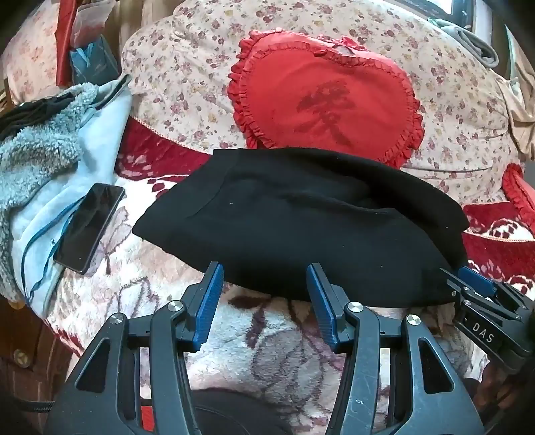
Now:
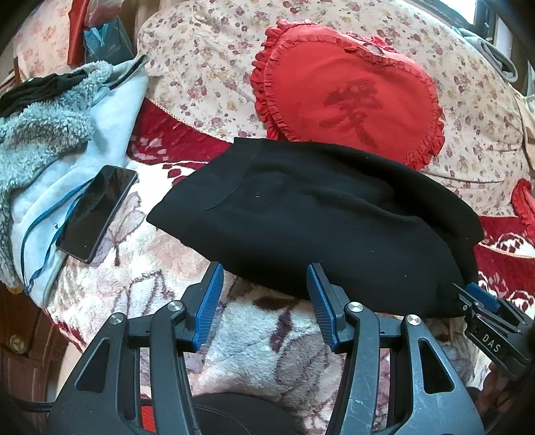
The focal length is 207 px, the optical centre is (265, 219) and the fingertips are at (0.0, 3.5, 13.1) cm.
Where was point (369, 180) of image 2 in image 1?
[344, 179]
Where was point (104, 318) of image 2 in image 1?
[99, 322]
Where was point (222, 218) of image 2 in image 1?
[198, 226]
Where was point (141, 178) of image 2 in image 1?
[128, 193]
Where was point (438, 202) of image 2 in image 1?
[416, 195]
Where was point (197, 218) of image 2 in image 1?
[176, 227]
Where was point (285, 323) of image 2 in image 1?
[259, 320]
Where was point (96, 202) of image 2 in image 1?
[90, 219]
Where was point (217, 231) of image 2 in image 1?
[192, 237]
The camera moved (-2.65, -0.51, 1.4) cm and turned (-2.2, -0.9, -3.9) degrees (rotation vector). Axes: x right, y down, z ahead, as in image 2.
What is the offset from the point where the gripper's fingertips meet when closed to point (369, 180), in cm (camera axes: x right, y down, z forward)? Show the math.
Match in image 1: (344, 179)
Lens distortion: too large to triangulate
Estimated depth ≈ 26.2 cm
Right of the camera ≈ 14.8 cm
Down from the camera ≈ -5.5 cm
From the fingertips = (right, down, depth) − fingertips = (14.8, -5.5, 26.2) − (0.0, 3.5, 13.1) = (14.8, -9.0, 13.1) cm
Would the fingertips close on that exact spot? no
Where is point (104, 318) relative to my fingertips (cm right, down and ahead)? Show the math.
Match in image 1: (99, 322)
Lens distortion: too large to triangulate
Estimated depth ≈ 15.2 cm
Right of the camera ≈ -17.4 cm
Down from the camera ≈ 10.7 cm
From the fingertips = (right, down, depth) − fingertips = (-17.4, 10.7, 15.2) − (0.0, 3.5, 13.1) = (-17.4, 7.2, 2.1) cm
Would the fingertips close on that exact spot? no
